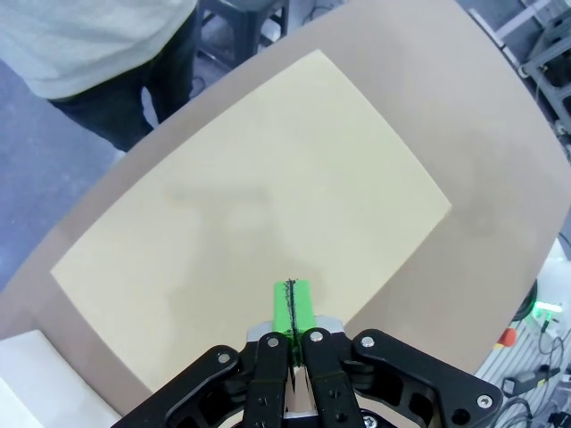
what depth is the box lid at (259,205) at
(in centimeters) about 27.2 centimeters
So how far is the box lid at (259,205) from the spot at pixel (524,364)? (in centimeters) about 79.8 centimeters
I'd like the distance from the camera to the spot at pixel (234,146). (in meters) about 0.272 meters
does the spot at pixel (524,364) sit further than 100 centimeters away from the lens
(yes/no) no
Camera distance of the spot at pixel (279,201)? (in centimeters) about 27.5 centimeters
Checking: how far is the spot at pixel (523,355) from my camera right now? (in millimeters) about 601 millimeters
